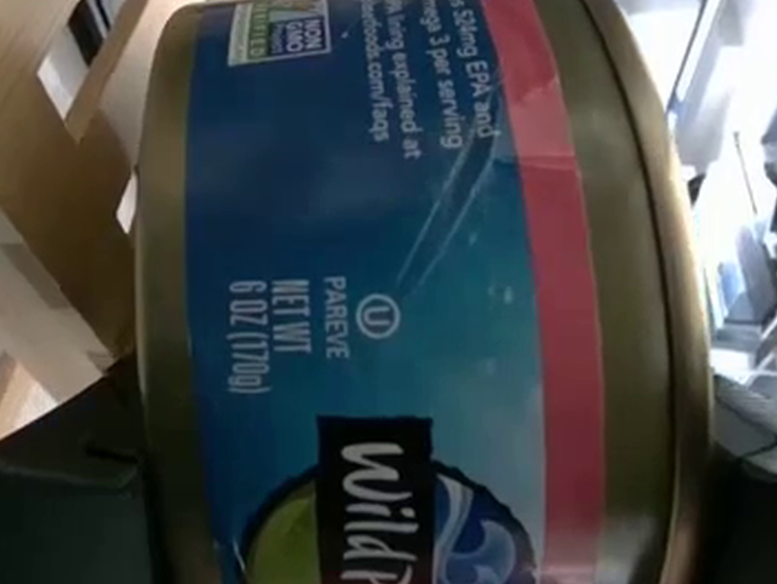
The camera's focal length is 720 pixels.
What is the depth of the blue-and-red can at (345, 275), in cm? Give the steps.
True size ~ 4.9 cm
Opposite edges: (137, 280), (694, 267)
Size in pixels = sqrt((694 - 137)**2 + (280 - 267)**2) = 557 px
Distance from the camera = focal length * true size / size in pixels = 720 * 4.9 / 557 = 6.3 cm
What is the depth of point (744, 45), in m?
2.529
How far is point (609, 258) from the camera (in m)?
0.062
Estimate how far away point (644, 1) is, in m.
2.553
